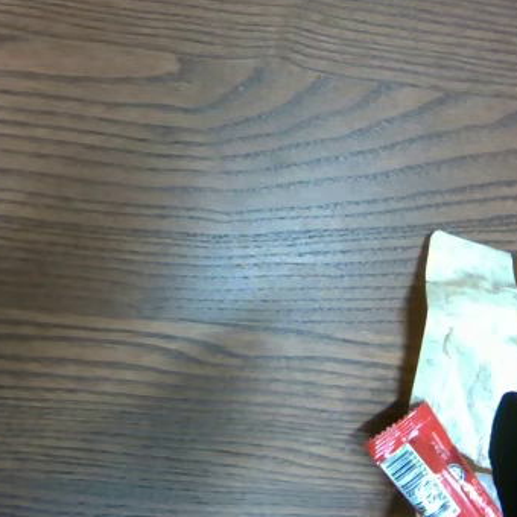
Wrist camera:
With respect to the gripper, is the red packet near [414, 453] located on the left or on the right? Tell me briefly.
With the gripper as reference, the red packet near [414, 453] sits to the right.

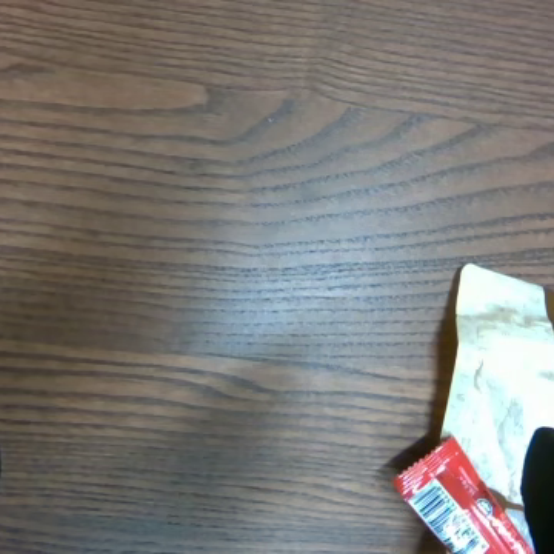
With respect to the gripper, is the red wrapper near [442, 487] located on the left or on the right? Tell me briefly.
With the gripper as reference, the red wrapper near [442, 487] sits to the right.

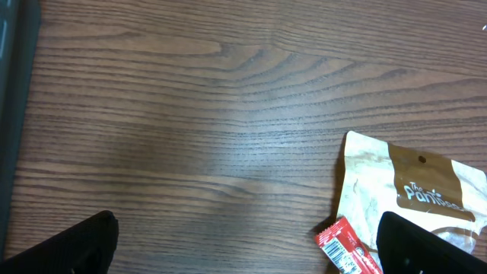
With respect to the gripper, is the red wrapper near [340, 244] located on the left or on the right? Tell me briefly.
With the gripper as reference, the red wrapper near [340, 244] sits to the right.

